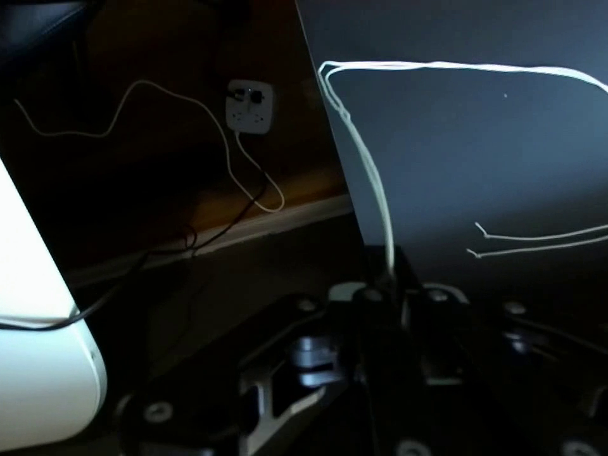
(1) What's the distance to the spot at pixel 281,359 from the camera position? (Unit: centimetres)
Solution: Looks like 10.5 cm.
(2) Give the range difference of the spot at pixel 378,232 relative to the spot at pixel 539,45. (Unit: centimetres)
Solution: Roughly 6.0 cm farther from the camera.
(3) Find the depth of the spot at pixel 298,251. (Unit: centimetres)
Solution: About 85.5 cm from the camera.
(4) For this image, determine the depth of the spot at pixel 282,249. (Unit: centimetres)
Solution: That's 89.0 cm.
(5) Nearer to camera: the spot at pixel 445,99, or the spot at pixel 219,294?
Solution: The spot at pixel 445,99 is in front.
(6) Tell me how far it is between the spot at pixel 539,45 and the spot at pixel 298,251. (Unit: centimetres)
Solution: About 57.3 cm, straight-line.
